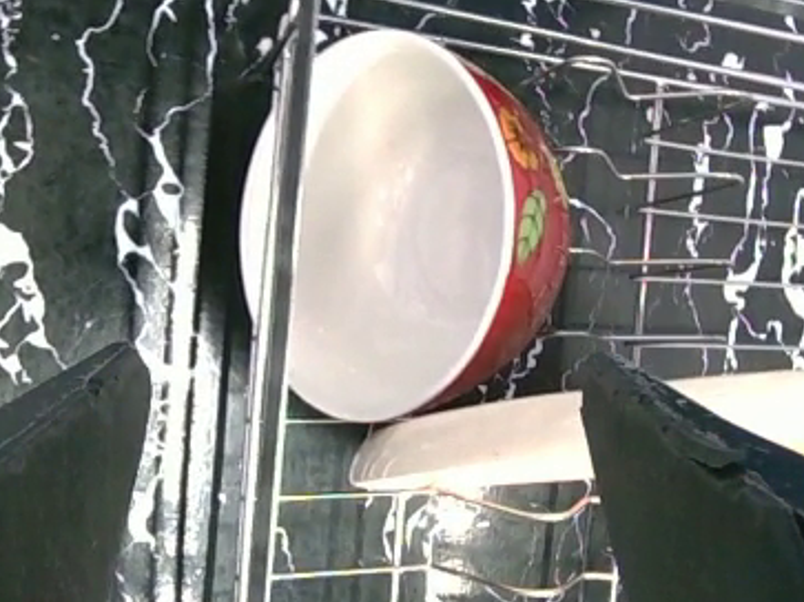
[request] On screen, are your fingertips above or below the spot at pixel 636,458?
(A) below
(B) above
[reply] B
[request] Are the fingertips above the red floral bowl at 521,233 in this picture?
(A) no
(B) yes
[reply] A
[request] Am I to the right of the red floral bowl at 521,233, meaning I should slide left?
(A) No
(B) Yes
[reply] A
